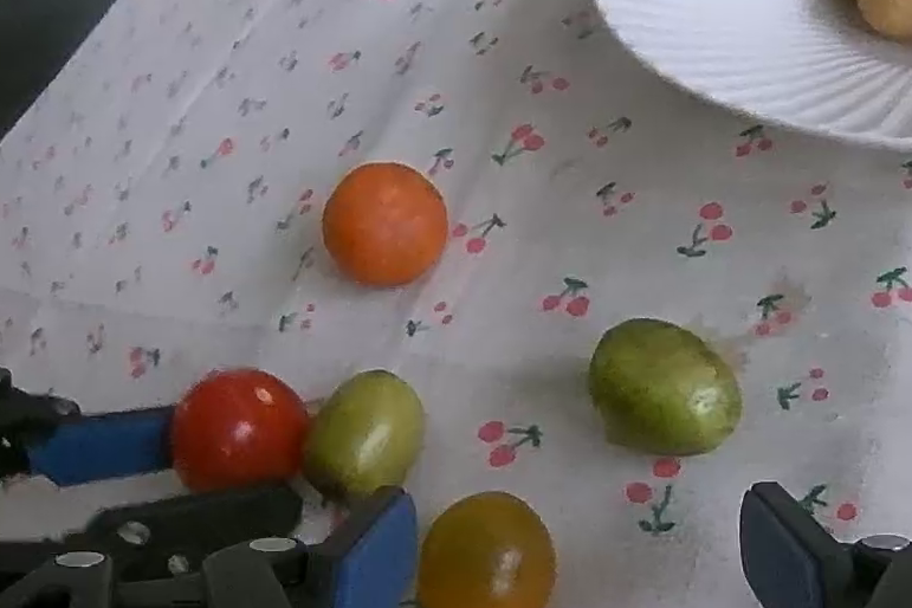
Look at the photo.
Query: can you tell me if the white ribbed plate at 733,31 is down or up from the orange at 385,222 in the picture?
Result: up
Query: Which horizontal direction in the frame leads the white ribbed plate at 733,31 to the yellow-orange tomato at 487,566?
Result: left
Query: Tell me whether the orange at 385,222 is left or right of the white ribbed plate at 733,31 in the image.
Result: left
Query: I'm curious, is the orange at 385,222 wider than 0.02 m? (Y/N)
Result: Y
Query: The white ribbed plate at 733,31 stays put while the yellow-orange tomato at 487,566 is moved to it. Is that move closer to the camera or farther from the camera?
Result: farther
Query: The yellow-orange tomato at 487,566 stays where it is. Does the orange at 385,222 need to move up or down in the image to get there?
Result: down
